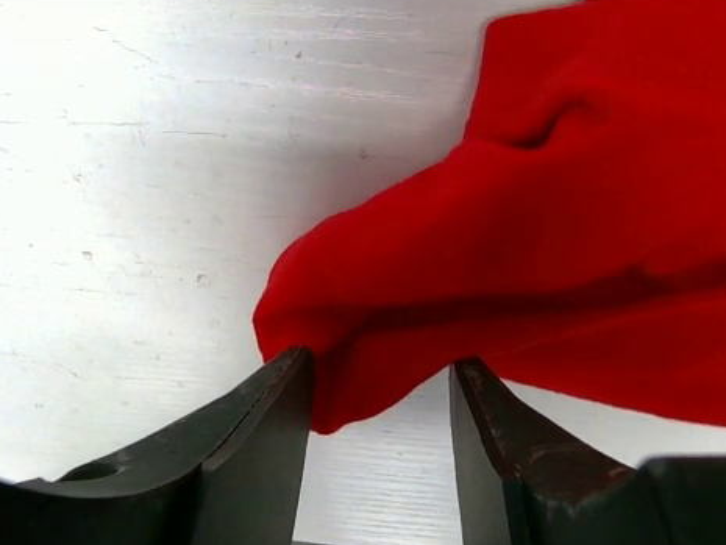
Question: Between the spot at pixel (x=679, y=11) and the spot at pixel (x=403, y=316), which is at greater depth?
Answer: the spot at pixel (x=403, y=316)

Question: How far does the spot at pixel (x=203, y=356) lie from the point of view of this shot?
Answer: approx. 20.2 centimetres

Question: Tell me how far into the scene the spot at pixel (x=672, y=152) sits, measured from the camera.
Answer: approx. 10.4 centimetres

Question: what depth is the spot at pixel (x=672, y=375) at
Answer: approx. 12.9 centimetres

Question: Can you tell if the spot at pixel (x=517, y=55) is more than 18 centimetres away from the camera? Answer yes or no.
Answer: no

